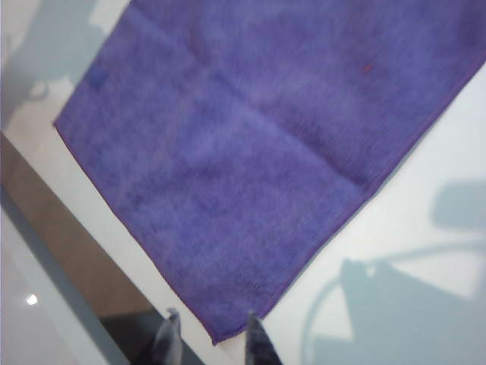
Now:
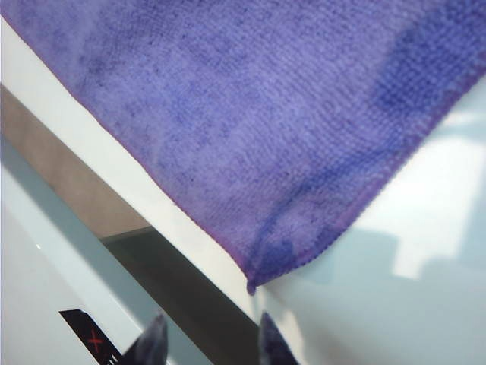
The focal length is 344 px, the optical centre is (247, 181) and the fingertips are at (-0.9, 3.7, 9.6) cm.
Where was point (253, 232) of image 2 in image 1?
[219, 309]
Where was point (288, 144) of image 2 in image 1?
[243, 260]
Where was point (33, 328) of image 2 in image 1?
out of view
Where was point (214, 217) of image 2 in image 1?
[196, 298]
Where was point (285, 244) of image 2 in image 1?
[237, 318]
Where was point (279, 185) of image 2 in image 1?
[236, 281]
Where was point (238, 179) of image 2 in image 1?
[215, 275]
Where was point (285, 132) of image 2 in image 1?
[242, 253]
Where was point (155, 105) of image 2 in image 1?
[171, 227]
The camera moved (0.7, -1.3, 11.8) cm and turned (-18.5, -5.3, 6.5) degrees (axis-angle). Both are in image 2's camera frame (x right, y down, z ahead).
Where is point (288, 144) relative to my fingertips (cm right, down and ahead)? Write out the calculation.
Same point in image 1: (243, 260)
Lens distortion: small, but there's too little parallax to triangulate reliably
Depth ≈ 11.9 cm
Right of the camera = (x − centre x) × depth ÷ focal length = (288 − 247) × 11.9 ÷ 344 = 1.4 cm
Down from the camera = (y − centre y) × depth ÷ focal length = (144 − 181) × 11.9 ÷ 344 = -1.3 cm
Offset = (right, down, depth) − fingertips = (1.4, -1.3, 11.9) − (-0.9, 3.7, 9.6) = (2.3, -5.0, 2.3) cm
Between the fingers? no
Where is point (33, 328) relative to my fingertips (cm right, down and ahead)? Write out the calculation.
Same point in image 1: out of view, so can't triangulate
Depth ≈ 28.4 cm
Right of the camera ≈ -17.5 cm
Down from the camera ≈ 12.0 cm
Offset = (right, down, depth) − fingertips = (-17.5, 12.0, 28.4) − (-0.9, 3.7, 9.6) = (-16.6, 8.3, 18.8) cm
Between the fingers? no
